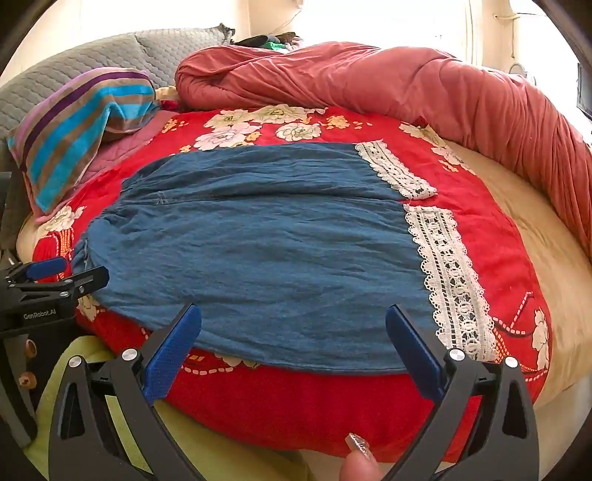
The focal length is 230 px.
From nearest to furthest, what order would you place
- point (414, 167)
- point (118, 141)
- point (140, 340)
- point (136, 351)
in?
point (136, 351)
point (140, 340)
point (414, 167)
point (118, 141)

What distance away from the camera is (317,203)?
0.897ft

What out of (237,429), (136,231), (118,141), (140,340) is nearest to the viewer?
(237,429)

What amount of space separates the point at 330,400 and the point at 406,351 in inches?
3.49

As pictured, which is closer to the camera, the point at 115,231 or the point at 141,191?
the point at 115,231

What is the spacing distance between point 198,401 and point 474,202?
1.394 feet

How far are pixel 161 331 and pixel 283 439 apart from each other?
5.19 inches

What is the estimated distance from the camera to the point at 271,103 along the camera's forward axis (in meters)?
0.645

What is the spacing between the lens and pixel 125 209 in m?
0.267

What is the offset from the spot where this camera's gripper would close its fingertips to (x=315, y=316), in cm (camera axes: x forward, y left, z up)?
(3.9, -1.5, -2.0)

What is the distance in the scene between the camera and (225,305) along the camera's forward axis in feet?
0.577

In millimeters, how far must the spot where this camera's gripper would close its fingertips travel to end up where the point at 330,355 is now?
53

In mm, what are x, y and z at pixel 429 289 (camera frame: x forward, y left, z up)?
(178, -124, -42)

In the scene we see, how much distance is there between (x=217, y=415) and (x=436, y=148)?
59.6cm

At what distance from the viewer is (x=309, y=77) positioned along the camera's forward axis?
56.3cm

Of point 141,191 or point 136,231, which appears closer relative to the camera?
point 136,231

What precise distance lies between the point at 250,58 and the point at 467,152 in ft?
2.782

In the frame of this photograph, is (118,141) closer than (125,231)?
No

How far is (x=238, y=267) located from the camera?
0.660 ft

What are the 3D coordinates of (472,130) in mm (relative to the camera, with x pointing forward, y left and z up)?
(445, -519, 328)

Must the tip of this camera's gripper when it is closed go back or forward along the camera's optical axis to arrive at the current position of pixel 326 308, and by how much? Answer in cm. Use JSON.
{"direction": "forward", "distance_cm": 4.3}

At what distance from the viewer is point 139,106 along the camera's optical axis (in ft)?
1.757

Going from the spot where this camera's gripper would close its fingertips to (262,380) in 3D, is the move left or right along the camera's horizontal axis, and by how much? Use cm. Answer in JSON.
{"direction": "left", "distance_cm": 2.5}

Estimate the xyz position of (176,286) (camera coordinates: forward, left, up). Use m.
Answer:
(0.190, 0.110, -0.040)

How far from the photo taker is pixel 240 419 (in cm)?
13.5

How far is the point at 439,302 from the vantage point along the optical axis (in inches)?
6.56

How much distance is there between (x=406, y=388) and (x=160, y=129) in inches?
35.03
